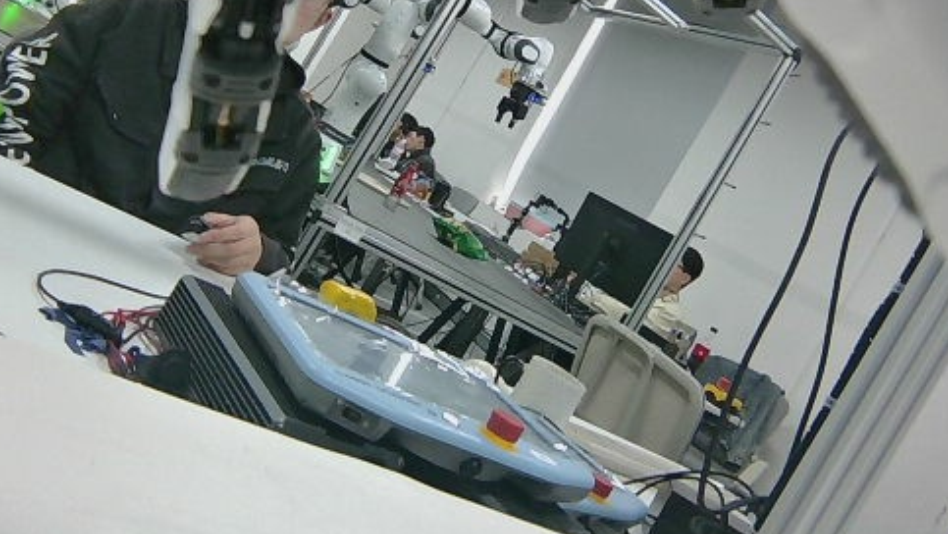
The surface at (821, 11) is 226 millimetres above the tabletop.
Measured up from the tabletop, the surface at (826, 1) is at 227 millimetres.
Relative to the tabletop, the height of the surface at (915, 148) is 220 millimetres.
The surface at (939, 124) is 222 millimetres above the tabletop.
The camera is 199 millimetres above the tabletop.
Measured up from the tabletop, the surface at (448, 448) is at 0 millimetres.
